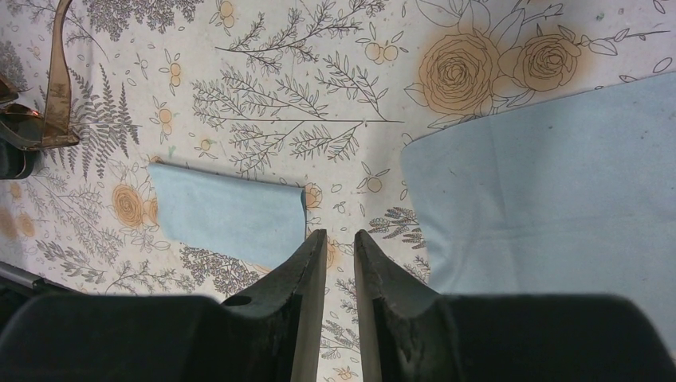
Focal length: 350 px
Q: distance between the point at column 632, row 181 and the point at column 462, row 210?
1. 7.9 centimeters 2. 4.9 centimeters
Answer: 1
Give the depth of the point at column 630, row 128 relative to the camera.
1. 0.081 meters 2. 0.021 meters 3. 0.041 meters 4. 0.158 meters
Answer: 4
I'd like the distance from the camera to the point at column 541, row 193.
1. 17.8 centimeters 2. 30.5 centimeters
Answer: 1
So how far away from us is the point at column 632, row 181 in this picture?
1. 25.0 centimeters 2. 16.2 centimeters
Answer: 2
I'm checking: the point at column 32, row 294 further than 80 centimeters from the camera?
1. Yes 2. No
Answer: 2
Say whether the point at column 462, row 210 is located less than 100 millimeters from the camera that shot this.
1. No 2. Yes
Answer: 1
